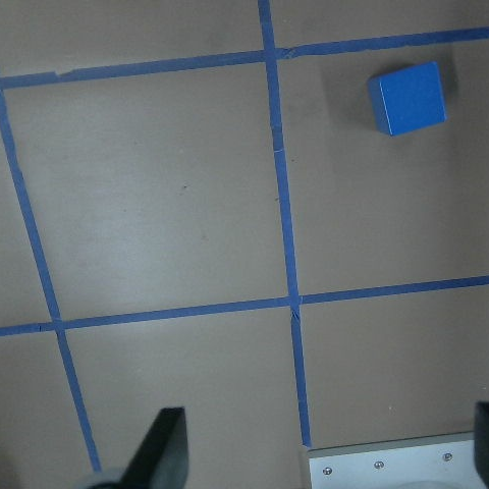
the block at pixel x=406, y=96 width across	2.3 in
